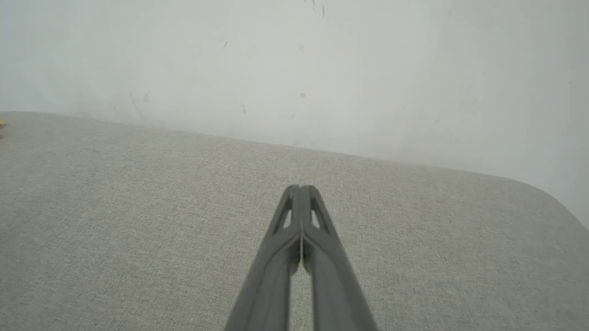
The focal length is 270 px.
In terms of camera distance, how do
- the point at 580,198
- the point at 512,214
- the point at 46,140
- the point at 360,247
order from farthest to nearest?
1. the point at 580,198
2. the point at 46,140
3. the point at 512,214
4. the point at 360,247

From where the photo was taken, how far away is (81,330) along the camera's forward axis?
19.5 centimetres

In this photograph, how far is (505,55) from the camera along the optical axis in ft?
1.415

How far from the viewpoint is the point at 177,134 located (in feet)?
1.578

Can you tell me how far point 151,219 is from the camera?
0.287m

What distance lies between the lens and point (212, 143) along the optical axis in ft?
1.483

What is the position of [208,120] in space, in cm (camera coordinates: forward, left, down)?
(62.2, 19.0, -10.0)

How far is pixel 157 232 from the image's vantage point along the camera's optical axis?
0.272 m

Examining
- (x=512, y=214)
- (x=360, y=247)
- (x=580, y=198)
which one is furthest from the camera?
(x=580, y=198)

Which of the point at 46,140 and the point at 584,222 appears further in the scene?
the point at 584,222

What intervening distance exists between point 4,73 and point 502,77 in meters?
1.093

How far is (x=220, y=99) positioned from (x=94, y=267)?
419 mm

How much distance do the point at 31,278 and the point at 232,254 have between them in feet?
0.553

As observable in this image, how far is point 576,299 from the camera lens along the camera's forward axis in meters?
0.233

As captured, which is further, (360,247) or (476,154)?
(476,154)

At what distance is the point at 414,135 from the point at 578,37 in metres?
0.283

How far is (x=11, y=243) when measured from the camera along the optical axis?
25.3 cm

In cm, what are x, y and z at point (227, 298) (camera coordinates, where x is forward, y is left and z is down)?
(22.0, 5.5, 10.9)

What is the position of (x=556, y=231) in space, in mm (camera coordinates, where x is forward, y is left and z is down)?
(313, -326, 82)

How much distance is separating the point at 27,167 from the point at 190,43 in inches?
13.11

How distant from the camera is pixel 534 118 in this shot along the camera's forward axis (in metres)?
0.468

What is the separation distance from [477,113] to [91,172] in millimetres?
619
